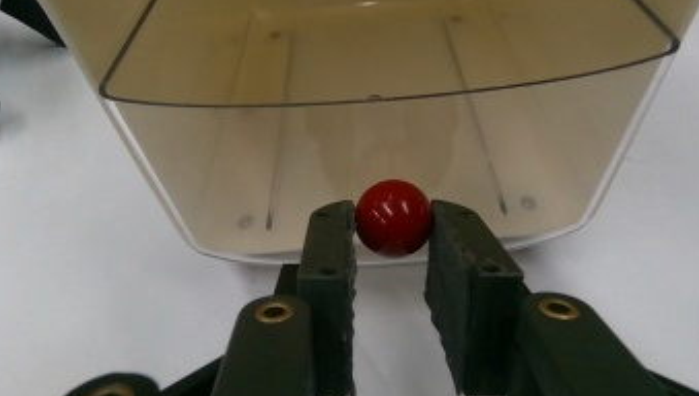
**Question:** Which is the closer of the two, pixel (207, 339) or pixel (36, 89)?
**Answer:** Pretty sure it's pixel (207, 339).

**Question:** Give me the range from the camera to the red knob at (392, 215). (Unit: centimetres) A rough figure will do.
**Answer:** Roughly 10 cm from the viewpoint.

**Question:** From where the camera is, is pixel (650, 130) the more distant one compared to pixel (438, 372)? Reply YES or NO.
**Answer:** YES.

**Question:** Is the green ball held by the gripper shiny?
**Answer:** The ball held by the gripper is shiny, but it is red, not green.

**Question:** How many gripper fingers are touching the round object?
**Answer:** Two

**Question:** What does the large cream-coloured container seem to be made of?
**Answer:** Plastic

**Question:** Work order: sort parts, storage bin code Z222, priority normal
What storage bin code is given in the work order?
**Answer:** Z222

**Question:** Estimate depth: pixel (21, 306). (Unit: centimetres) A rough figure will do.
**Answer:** About 16 cm from the camera.

